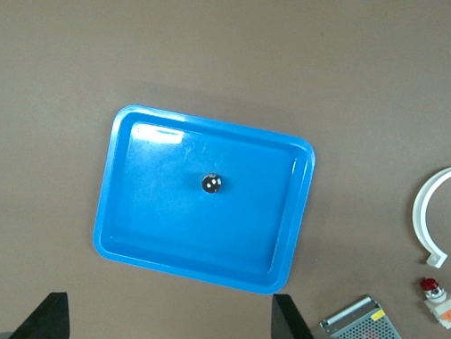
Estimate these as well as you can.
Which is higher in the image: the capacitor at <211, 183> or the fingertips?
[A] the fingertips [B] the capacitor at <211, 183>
B
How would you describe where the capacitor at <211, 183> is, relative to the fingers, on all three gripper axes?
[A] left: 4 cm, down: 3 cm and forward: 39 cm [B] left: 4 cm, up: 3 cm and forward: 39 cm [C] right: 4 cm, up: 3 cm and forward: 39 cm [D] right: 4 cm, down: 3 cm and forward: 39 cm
C
